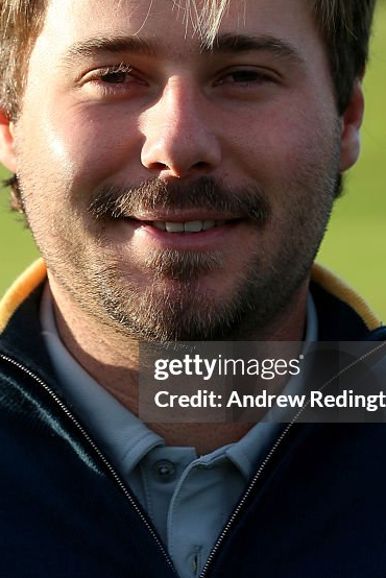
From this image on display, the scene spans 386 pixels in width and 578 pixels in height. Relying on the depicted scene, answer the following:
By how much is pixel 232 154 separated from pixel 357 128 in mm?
490

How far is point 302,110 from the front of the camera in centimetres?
201

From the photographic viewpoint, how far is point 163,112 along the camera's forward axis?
1896 millimetres

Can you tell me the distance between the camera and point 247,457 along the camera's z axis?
201 cm

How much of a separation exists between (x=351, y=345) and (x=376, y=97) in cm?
3101

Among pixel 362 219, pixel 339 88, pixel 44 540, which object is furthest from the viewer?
pixel 362 219

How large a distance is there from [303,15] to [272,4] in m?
0.08

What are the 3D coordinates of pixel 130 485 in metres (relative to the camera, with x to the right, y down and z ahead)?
(-0.10, 0.31, 2.00)

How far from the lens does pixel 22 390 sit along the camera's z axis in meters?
2.00

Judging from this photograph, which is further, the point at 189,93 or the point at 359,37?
the point at 359,37

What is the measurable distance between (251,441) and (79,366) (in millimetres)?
315

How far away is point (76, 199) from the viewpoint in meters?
1.96

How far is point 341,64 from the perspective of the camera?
2242 millimetres

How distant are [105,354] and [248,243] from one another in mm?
313

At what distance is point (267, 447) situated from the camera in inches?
80.5

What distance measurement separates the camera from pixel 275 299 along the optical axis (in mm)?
2026

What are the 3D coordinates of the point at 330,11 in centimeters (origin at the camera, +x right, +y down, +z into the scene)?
(24, -48, 216)

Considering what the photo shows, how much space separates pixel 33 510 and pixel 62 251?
0.40 metres

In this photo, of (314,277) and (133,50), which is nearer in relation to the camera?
(133,50)

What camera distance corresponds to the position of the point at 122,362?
2.07m

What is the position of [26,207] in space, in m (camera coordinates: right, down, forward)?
(-0.28, -0.14, 2.11)

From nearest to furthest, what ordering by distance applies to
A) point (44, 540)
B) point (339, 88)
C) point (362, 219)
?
point (44, 540), point (339, 88), point (362, 219)

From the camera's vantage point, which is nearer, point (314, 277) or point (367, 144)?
point (314, 277)
